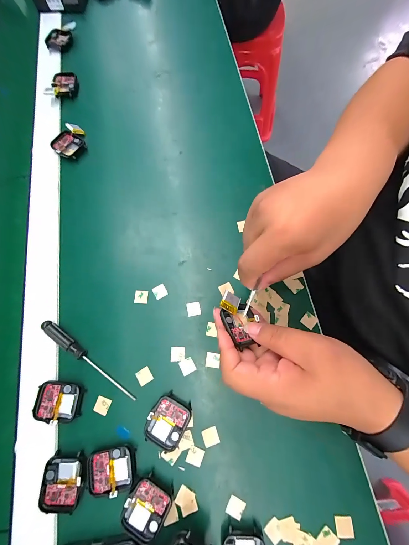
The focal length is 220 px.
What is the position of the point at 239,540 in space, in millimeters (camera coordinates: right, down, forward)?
(32, 243, 203)

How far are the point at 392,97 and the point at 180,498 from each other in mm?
453

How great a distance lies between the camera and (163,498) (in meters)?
0.210

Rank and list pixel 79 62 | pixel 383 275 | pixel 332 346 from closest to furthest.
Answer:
1. pixel 332 346
2. pixel 383 275
3. pixel 79 62

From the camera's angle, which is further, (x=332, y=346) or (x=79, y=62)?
(x=79, y=62)

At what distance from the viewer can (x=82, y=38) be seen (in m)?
0.420

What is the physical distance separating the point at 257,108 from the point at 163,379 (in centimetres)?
163.9

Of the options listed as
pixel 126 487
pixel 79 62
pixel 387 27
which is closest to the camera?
pixel 126 487

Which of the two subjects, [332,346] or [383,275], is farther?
[383,275]

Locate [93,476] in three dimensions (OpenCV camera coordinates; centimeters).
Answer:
(-10.7, 19.6, 21.5)

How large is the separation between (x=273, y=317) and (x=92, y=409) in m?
0.221

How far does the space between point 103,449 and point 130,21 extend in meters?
0.694

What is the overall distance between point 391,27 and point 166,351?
9.105 ft

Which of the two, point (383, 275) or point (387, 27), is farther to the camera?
point (387, 27)

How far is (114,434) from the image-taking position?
0.755 ft

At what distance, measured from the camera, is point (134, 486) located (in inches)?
8.35

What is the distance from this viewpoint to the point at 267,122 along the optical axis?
116.3 cm

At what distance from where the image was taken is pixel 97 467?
0.713 feet

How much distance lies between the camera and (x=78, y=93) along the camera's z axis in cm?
37.6

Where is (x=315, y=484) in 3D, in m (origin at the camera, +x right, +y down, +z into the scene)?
(0.108, 0.206, 0.218)

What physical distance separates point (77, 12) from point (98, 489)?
2.482 feet

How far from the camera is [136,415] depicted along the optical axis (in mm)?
233

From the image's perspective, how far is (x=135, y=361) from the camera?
25.2 cm
